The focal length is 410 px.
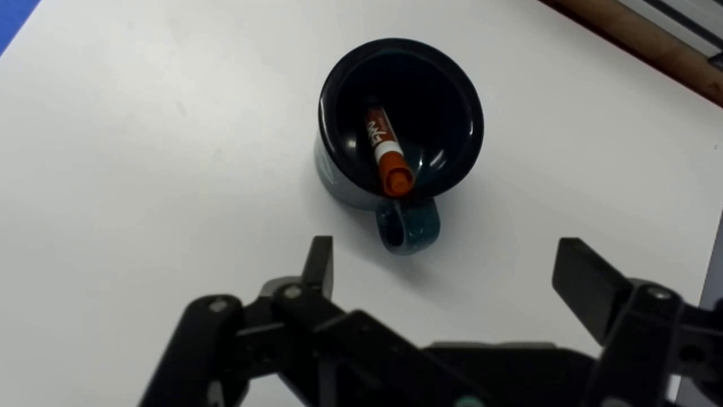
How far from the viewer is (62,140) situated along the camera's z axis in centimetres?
30.2

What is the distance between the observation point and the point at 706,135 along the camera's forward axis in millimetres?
415

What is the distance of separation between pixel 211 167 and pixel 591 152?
1.110 feet

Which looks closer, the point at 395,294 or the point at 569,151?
the point at 395,294

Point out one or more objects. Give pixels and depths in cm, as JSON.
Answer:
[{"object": "marker", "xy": [387, 147], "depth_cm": 25.1}]

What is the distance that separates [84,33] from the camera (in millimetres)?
313

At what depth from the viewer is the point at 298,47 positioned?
34.5 cm

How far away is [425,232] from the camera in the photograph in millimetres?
266

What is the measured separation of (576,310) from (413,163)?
20.1cm

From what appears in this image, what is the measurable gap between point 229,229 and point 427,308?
17.0 cm

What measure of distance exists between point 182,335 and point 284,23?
309mm

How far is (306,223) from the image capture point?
32.9 cm

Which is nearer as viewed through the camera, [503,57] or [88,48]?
[88,48]

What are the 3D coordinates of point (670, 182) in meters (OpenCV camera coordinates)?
(0.297, -0.022, 0.401)

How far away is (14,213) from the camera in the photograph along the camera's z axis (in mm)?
290

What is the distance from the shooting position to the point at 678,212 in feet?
1.308

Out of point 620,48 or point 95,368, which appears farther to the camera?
point 620,48

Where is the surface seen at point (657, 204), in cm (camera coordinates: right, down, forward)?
(28.0, 0.0, 39.5)
